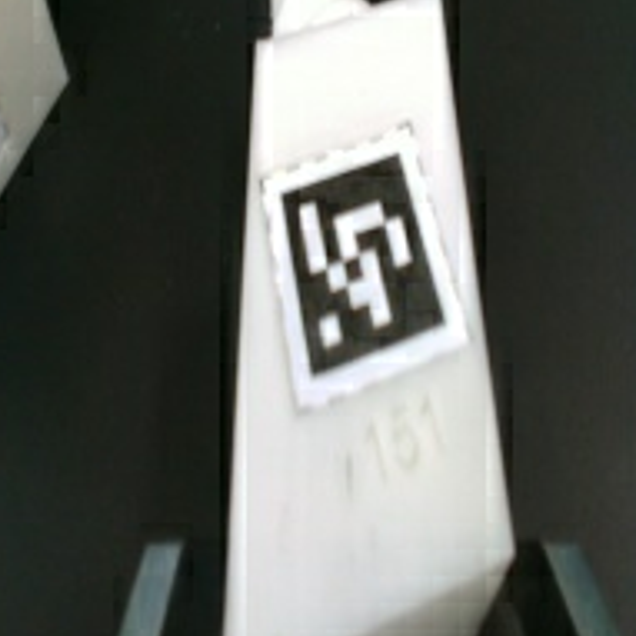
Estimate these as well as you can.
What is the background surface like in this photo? It is a plain, very dark, almost black surface.
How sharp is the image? Somewhat blurry and low resolution
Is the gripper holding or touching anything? A long white object reaches down between the two grey fingertips, but it isn't clear whether they are touching it.
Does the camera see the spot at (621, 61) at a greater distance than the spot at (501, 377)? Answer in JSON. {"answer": true}
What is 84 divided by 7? 12
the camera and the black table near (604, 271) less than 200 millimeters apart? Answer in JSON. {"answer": true}
